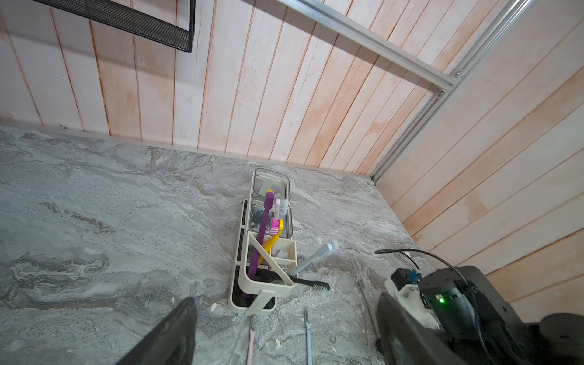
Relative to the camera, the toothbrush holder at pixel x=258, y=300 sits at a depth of 29.5 cm.
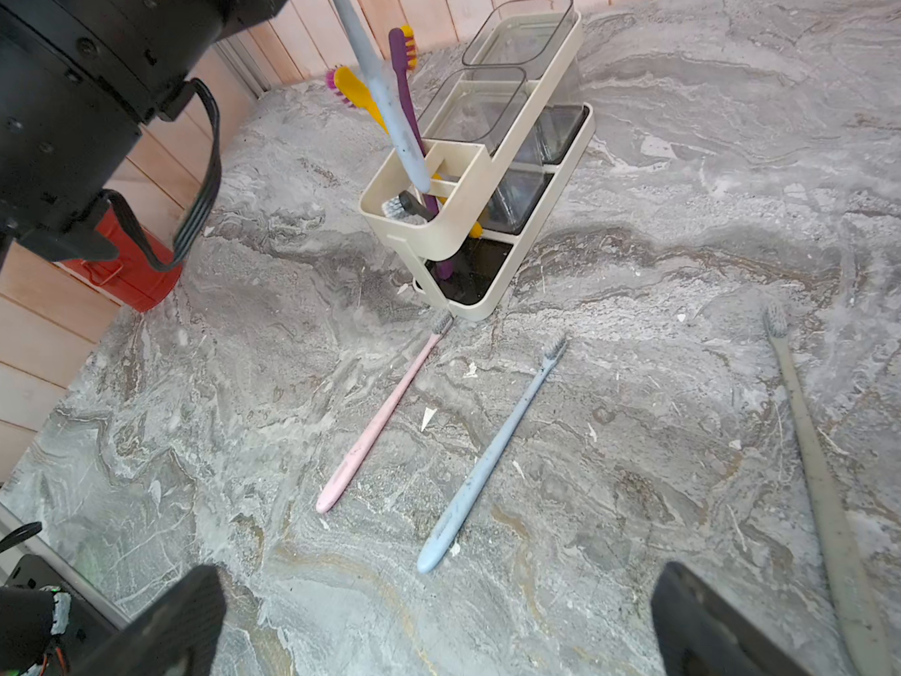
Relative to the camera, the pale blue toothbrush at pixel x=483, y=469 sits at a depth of 31.7 cm.
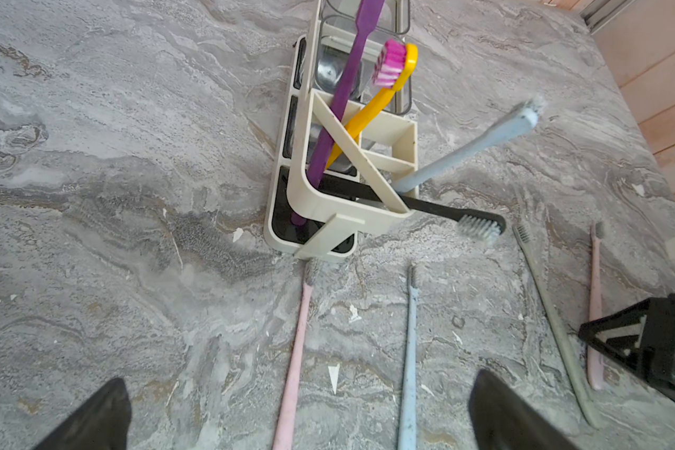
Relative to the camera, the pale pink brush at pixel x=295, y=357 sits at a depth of 27.1 cm.
